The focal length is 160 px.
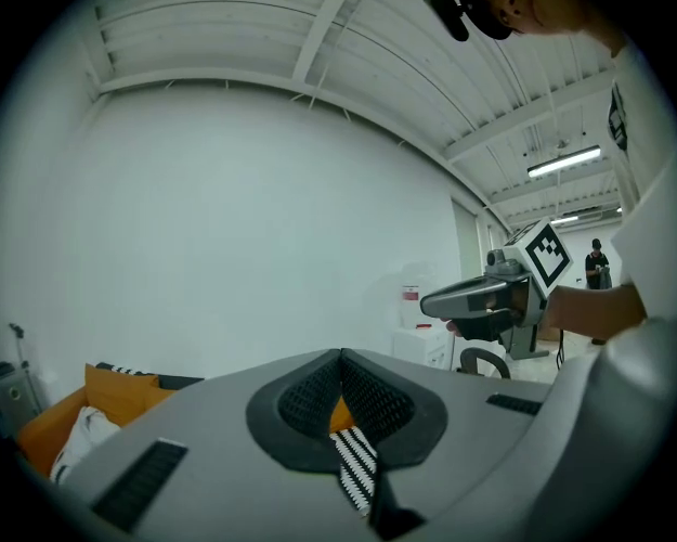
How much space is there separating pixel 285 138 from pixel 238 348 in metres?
1.546

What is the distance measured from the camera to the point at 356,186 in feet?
4.330

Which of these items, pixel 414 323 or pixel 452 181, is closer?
pixel 414 323

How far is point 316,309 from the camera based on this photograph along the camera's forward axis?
3.504 feet

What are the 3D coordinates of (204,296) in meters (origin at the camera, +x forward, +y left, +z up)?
(0.777, 0.761, -0.145)

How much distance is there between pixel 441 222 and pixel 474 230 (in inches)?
85.24

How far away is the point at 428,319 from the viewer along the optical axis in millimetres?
1151

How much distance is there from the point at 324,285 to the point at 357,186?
2.950ft

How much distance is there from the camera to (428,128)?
154.8cm

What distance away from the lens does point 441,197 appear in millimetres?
2009

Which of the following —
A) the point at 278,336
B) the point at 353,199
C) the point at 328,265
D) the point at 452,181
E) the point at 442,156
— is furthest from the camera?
the point at 452,181

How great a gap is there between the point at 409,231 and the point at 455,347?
167.8 cm

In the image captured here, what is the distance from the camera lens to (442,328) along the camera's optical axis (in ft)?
3.755

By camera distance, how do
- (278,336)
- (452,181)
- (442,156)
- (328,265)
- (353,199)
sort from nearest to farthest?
(278,336)
(328,265)
(353,199)
(442,156)
(452,181)

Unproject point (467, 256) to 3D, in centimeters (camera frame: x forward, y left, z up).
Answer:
(266.0, -247.6, 28.0)

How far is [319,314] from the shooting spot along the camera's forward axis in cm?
107.1

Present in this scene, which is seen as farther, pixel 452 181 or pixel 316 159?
pixel 452 181

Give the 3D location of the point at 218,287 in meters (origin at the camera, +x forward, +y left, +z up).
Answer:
(0.819, 0.688, -0.097)

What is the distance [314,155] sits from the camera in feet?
3.838

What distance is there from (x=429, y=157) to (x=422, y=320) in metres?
2.455

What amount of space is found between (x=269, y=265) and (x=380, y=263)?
870 mm

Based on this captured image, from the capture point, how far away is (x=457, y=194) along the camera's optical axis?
247.3 centimetres

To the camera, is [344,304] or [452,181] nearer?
[344,304]
